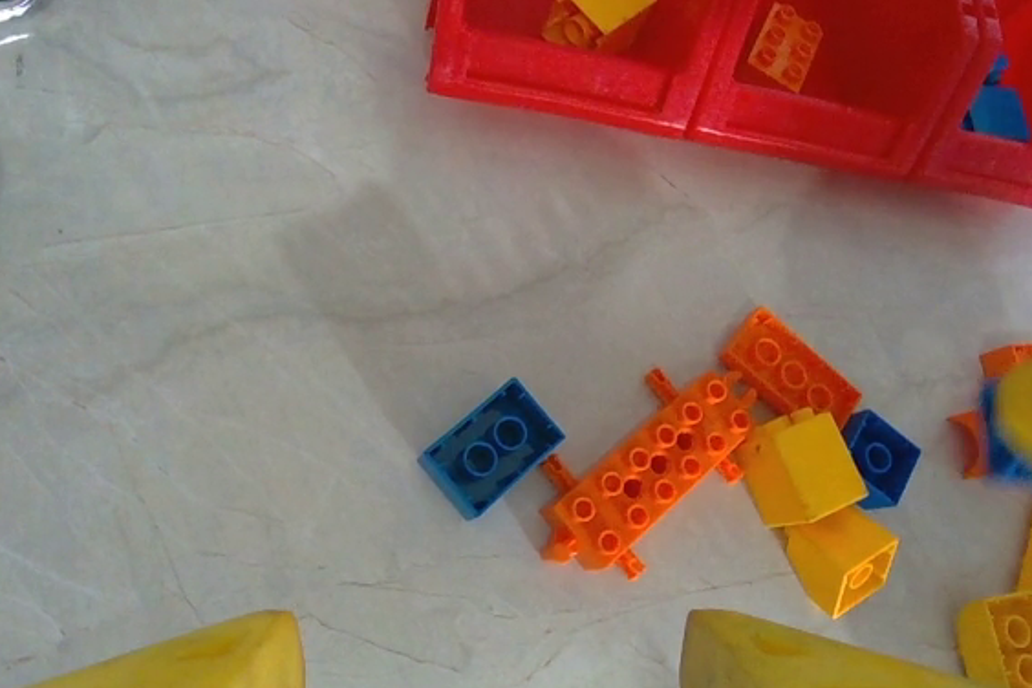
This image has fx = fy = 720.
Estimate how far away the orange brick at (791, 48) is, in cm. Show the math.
Real size ≈ 3.0 cm
Endpoints: (760, 34), (813, 59)
Size in pixels = sqrt((813 - 760)^2 + (59 - 34)^2) = 59 px
Distance from the camera = focal length * real size / size in pixels = 720 * 3.0 / 59 = 36.6 cm
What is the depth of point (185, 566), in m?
0.258
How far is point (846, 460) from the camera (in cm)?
30.0
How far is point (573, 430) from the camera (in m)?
0.308
